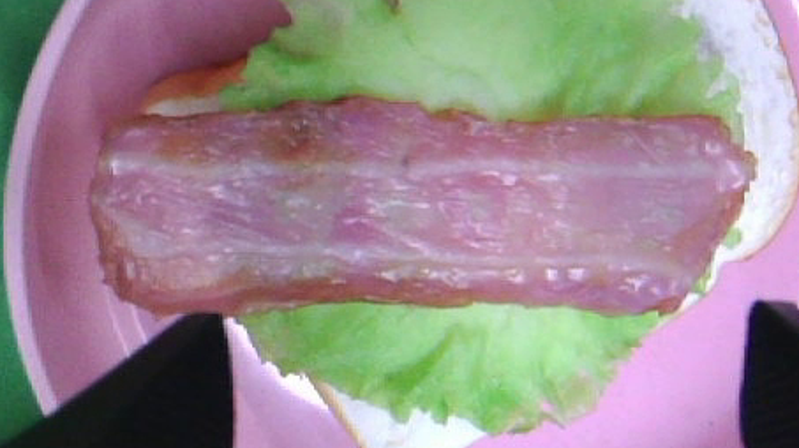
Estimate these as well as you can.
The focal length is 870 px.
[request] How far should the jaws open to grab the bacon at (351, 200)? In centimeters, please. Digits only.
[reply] 4.2
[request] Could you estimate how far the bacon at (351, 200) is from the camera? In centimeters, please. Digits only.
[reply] 17.6
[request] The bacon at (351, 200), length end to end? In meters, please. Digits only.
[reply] 0.135
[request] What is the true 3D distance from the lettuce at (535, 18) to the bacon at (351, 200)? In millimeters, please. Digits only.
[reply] 53
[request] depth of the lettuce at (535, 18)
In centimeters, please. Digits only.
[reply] 18.2
